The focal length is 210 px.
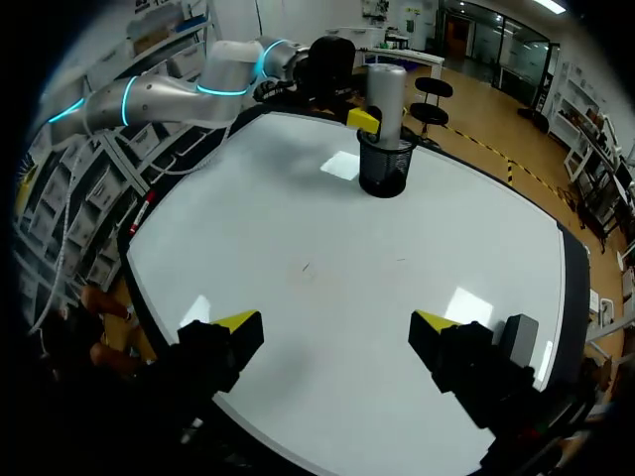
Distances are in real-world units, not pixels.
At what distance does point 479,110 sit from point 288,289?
3549 millimetres

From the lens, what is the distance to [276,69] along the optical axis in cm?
26.6

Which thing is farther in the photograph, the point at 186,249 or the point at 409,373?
the point at 186,249

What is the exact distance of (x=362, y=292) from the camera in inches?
10.04

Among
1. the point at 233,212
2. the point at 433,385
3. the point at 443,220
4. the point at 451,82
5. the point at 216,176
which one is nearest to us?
the point at 433,385

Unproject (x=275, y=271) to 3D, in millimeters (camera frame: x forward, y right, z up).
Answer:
(280, -79, -46)

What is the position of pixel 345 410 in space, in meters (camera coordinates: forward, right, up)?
(0.180, 0.016, -0.198)

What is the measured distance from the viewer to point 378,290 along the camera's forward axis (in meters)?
0.254

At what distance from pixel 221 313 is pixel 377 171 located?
0.306 meters

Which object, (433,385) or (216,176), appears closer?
(433,385)

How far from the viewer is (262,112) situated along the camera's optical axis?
1.848 ft

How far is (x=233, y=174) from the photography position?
0.403 m

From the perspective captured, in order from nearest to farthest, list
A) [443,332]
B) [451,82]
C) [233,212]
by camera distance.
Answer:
1. [443,332]
2. [233,212]
3. [451,82]

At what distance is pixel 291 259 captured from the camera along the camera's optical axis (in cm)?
28.7

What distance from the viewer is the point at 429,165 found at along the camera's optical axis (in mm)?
365

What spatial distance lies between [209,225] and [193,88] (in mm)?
278

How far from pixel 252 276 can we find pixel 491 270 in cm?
35.5

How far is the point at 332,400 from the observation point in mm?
188

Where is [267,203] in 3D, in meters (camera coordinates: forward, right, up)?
(0.346, -0.111, 0.059)

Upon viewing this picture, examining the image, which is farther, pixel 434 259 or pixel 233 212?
pixel 233 212

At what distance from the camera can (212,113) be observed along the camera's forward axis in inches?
11.72

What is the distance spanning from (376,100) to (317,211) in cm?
18.7

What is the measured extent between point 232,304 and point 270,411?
15.4 centimetres
